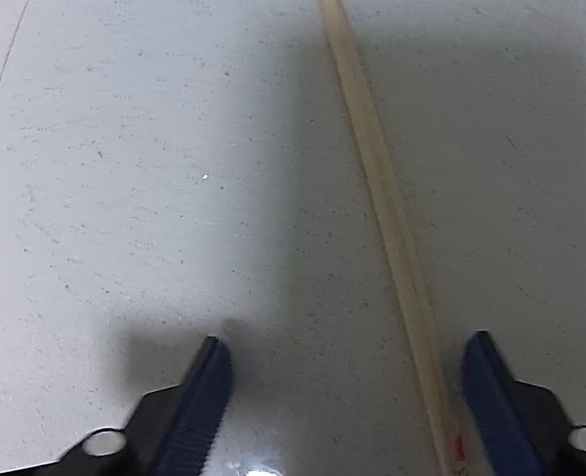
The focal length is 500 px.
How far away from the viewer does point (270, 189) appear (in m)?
0.140

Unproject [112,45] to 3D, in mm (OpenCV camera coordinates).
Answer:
(-64, -66, 156)

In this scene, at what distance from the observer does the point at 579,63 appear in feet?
0.446

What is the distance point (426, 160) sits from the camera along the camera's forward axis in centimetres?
13.6

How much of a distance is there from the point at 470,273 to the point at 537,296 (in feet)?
0.070

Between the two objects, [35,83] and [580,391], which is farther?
[35,83]

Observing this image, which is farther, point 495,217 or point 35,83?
point 35,83

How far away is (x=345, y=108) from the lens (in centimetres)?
14.2

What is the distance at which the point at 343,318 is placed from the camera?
13.2 centimetres

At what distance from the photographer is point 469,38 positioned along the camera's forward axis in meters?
0.141

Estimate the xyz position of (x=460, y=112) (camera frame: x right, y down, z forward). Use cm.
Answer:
(4.9, -3.7, 13.8)

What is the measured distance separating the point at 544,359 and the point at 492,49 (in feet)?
0.316

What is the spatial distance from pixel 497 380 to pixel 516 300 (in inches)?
1.61

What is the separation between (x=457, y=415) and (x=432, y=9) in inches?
4.91

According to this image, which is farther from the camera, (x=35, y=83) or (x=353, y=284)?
(x=35, y=83)

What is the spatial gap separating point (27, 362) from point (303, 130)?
0.375 feet

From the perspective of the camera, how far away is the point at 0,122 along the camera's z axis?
0.157m

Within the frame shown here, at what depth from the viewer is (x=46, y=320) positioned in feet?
0.466

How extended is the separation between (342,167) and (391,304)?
0.133ft

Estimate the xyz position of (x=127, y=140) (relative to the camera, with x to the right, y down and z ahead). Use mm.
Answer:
(-53, -30, 148)

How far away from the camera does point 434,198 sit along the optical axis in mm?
134
